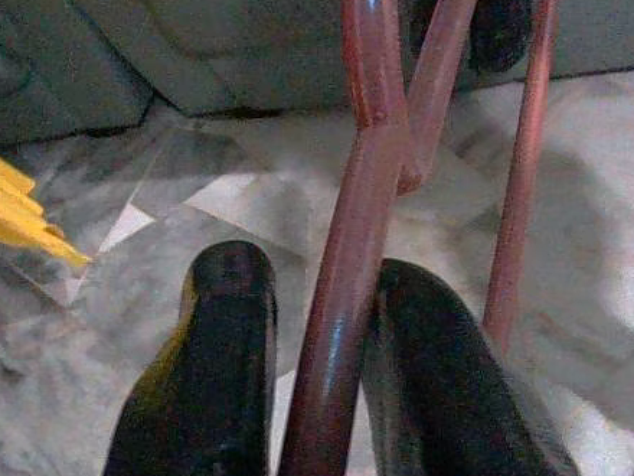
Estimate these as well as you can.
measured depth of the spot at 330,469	7.2 cm
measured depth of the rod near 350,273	8.1 cm
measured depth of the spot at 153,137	127.7 cm
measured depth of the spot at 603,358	73.9 cm
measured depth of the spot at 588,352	74.8 cm
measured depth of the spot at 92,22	103.2 cm
